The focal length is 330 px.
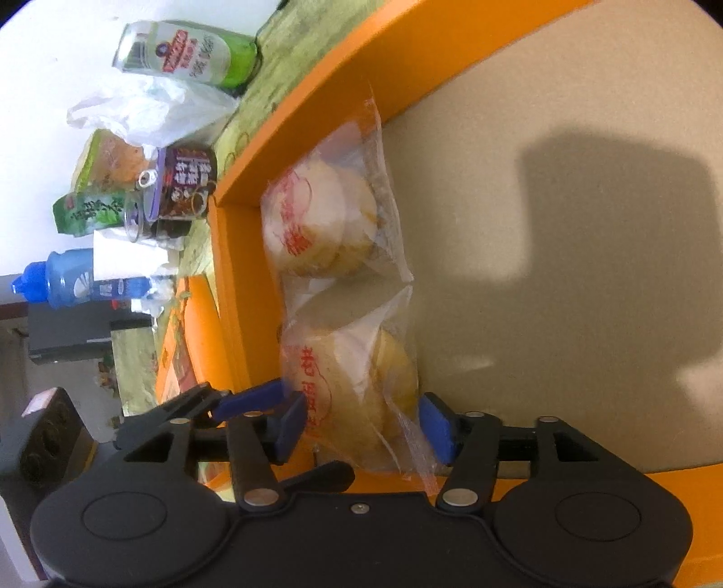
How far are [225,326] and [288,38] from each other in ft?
0.936

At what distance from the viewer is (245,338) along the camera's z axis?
0.770 feet

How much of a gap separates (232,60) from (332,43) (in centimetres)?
14.6

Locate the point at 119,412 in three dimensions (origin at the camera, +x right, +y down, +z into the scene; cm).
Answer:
(-310.9, 121.3, 337.7)

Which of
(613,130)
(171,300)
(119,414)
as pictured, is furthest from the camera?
(119,414)

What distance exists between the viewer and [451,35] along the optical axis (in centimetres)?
11.2

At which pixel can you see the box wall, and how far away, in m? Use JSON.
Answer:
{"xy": [230, 271], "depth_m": 0.237}

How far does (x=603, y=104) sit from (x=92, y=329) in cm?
294.3

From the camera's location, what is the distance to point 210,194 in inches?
14.57

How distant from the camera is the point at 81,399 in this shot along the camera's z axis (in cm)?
306.3

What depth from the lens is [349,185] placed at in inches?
6.19

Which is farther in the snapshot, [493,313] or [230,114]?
[230,114]

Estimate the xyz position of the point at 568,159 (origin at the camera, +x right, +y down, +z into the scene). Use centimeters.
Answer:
(8.5, -6.5, 10.9)

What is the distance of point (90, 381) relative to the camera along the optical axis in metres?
3.189

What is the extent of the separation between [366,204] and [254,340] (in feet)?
0.441

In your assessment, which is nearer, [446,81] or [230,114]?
[446,81]

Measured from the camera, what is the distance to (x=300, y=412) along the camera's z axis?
119 mm

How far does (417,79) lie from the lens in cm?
14.1

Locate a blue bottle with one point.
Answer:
(68, 281)
